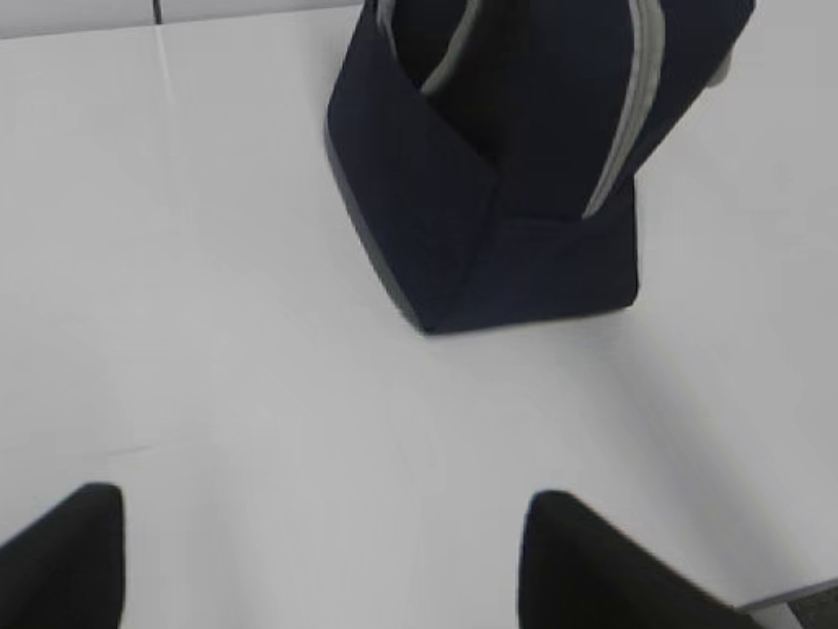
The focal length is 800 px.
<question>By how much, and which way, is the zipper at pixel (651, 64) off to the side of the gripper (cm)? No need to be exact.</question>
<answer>15 to the right</answer>
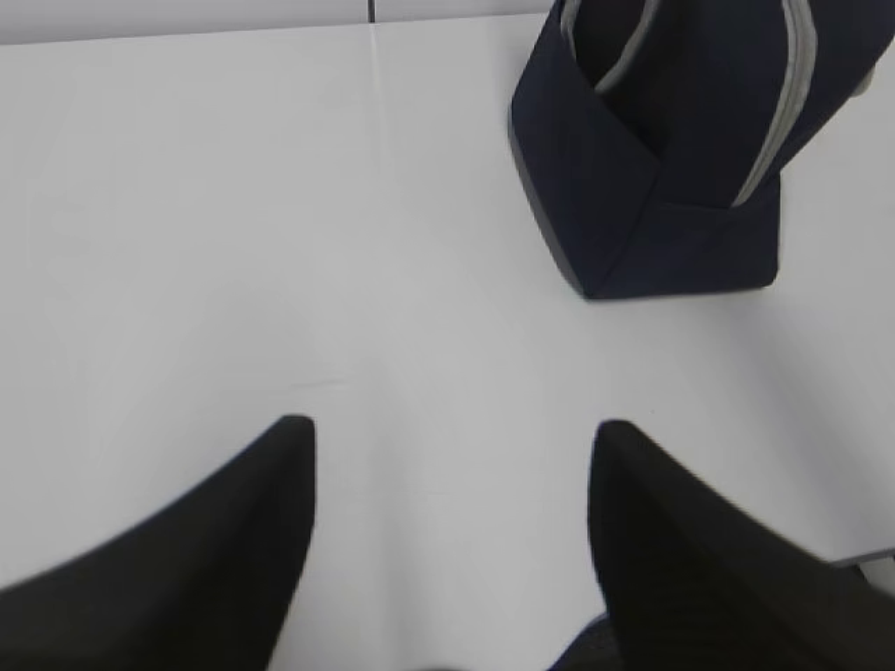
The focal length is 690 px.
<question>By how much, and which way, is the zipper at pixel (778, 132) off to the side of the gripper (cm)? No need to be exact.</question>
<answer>17 to the right</answer>
